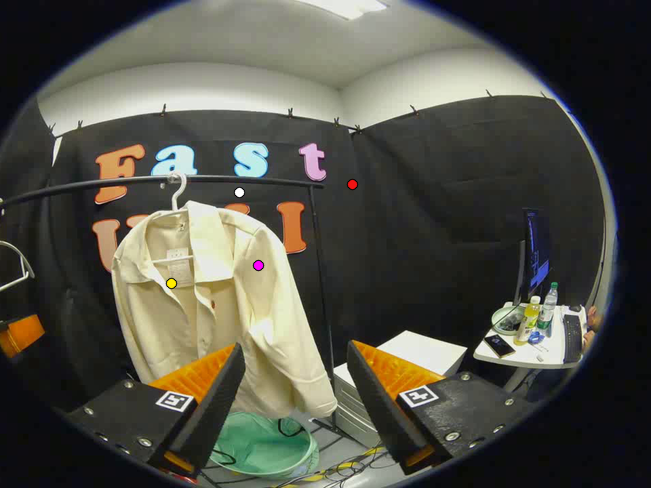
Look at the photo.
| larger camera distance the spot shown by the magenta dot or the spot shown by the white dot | The spot shown by the white dot |
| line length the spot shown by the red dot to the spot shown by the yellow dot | 136.0 centimetres |
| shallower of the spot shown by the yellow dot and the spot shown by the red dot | The spot shown by the yellow dot |
